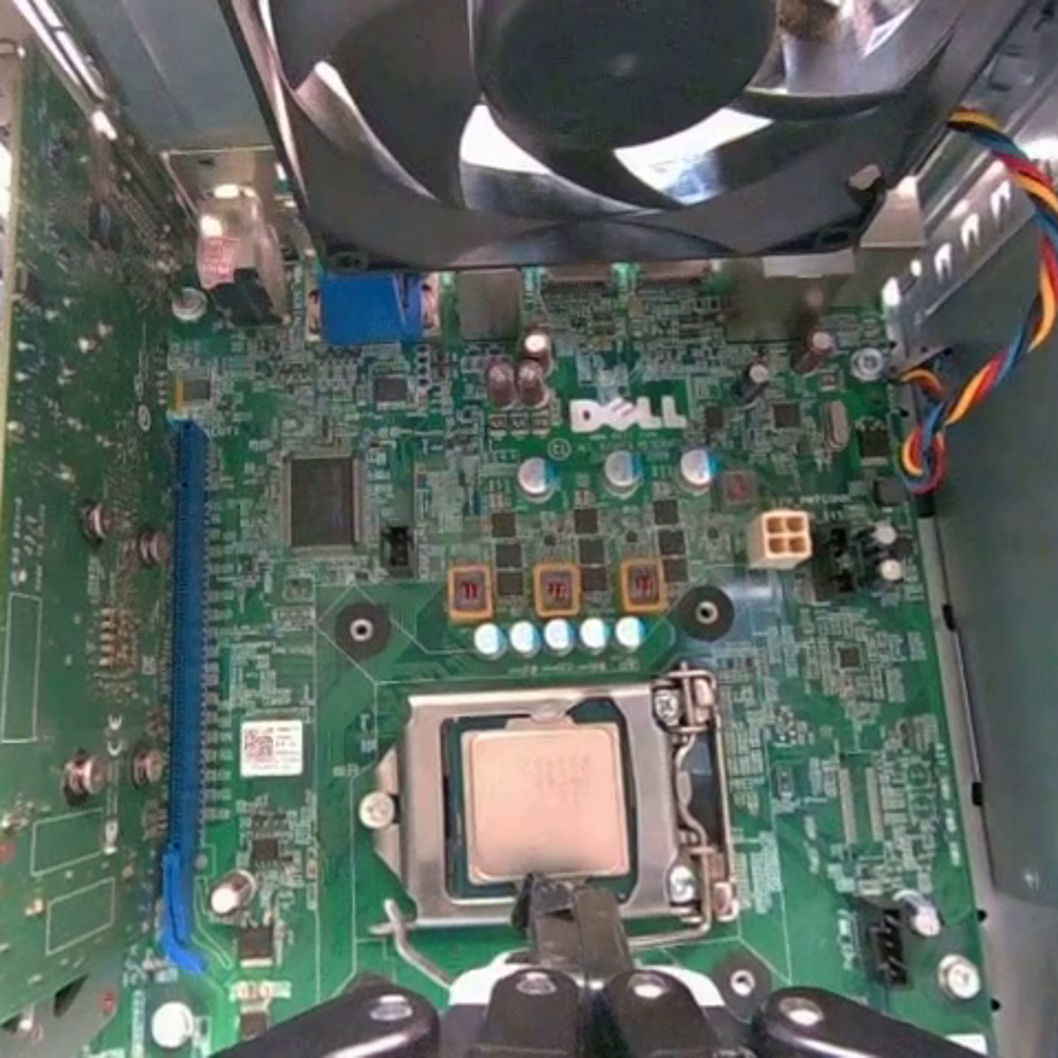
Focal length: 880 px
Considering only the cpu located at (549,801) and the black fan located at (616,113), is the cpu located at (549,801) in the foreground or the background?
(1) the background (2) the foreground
(1)

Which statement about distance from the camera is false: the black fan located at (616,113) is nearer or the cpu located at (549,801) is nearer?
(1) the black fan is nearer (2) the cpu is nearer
(2)

